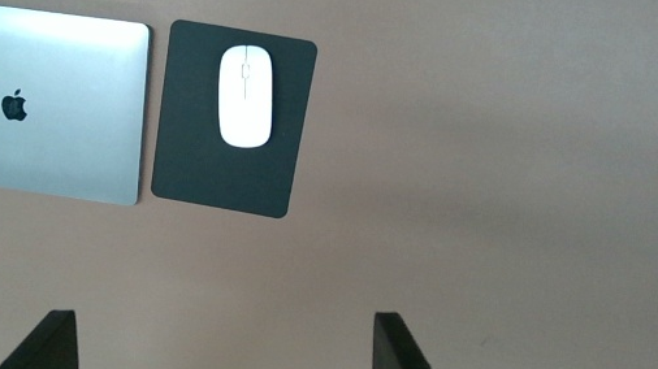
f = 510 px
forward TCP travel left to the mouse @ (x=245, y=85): 0.391 m.
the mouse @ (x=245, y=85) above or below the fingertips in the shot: Above.
